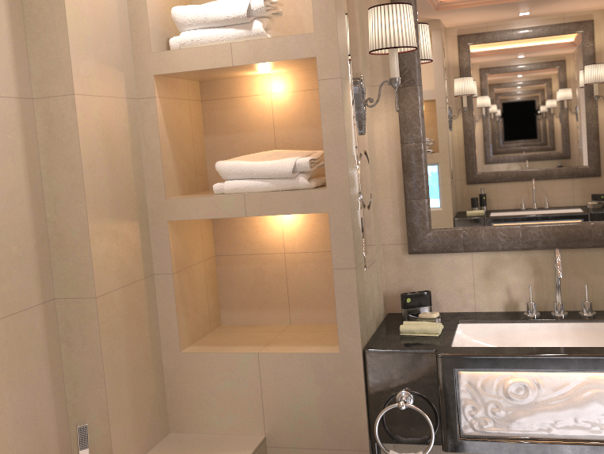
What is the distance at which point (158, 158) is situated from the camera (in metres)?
2.54

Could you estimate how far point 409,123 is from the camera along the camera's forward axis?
8.89ft

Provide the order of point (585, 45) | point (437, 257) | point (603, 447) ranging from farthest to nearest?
point (437, 257) → point (585, 45) → point (603, 447)

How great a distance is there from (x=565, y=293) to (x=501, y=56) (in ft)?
3.06

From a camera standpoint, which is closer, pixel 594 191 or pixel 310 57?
pixel 310 57

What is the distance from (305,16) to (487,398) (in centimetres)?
155

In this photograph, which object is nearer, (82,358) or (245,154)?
(82,358)

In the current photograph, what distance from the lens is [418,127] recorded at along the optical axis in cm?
271

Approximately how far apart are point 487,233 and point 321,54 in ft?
3.14

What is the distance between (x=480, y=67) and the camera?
2.62 m

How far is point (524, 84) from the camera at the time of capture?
2585mm

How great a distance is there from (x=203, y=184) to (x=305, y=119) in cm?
49

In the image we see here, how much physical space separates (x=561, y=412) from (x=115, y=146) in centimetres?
169

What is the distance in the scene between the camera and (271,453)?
8.41 ft

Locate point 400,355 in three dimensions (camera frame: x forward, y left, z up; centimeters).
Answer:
(238, -33, -43)

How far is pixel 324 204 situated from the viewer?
238 cm

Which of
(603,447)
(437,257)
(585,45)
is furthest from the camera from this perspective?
(437,257)

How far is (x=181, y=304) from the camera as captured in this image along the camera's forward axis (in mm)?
2640

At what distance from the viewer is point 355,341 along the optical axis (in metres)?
2.41

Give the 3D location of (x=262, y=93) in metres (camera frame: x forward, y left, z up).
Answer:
(2.78, 0.16, 0.53)

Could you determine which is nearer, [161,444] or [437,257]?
[161,444]

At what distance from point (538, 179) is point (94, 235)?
161 centimetres

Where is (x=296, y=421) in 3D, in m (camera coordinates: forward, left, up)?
(2.52, 0.02, -0.69)
